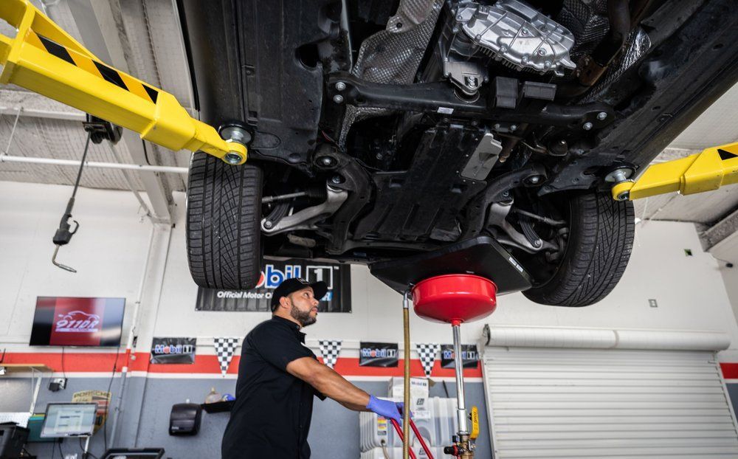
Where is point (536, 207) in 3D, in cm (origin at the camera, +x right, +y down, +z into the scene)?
(84, -11, 230)

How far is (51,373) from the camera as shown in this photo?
402cm

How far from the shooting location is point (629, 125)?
158cm

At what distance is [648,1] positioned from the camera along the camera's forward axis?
1.18 metres

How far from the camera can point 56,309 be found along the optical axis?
13.6 feet

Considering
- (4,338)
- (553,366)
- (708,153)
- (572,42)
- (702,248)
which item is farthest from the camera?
(702,248)

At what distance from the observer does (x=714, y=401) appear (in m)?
5.07

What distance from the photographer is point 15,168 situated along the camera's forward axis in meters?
4.55

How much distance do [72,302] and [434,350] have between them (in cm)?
346

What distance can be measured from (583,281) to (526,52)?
1.29 metres

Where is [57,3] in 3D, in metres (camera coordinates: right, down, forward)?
(-1.72, -1.25, 2.53)

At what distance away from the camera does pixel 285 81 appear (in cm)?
133

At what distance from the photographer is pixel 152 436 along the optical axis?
12.9 feet

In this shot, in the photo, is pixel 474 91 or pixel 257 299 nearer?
pixel 474 91

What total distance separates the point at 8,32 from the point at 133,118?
9.84 feet

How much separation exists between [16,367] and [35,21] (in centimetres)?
385

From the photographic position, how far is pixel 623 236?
2.11 metres

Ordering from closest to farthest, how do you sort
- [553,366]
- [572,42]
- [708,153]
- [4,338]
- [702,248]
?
[572,42], [708,153], [4,338], [553,366], [702,248]

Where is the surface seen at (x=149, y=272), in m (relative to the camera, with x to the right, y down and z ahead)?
(-2.18, 0.43, 4.55)

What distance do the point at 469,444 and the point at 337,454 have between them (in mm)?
2717

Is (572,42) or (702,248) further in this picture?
(702,248)

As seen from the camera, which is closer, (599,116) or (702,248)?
(599,116)

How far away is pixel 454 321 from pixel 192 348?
315 centimetres
